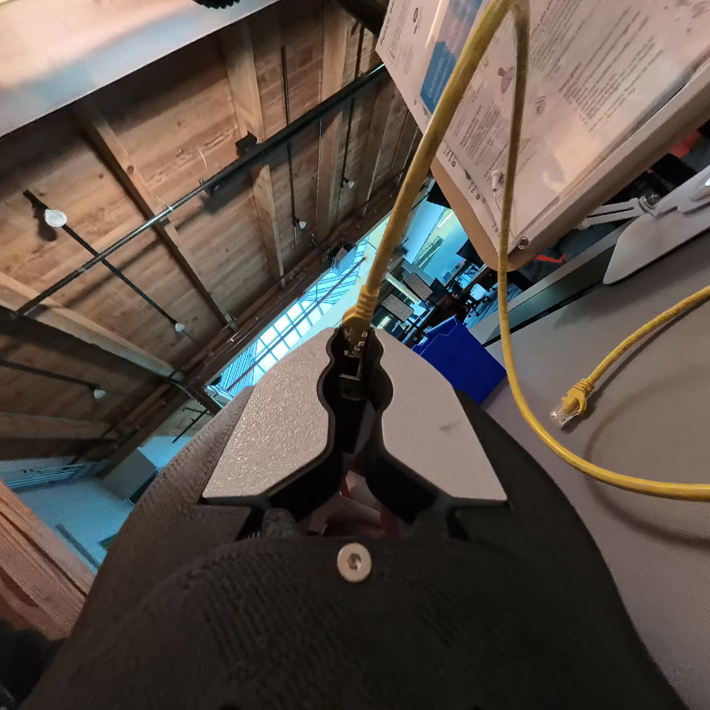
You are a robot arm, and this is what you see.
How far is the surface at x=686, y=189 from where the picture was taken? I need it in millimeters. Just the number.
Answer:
329
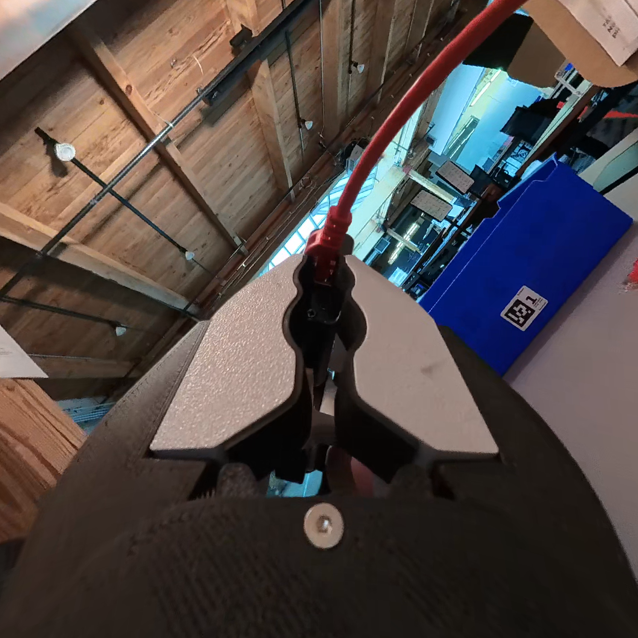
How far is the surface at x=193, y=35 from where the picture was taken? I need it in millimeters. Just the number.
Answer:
2653
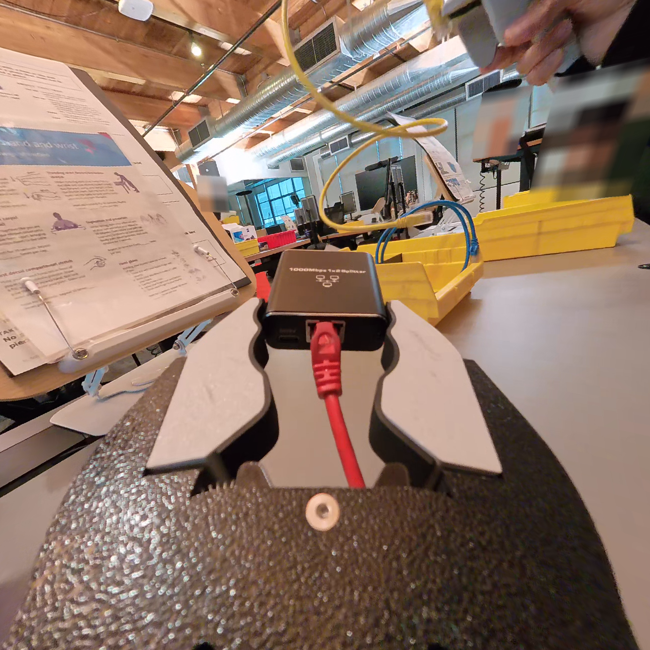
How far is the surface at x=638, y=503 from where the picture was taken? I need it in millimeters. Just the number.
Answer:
144
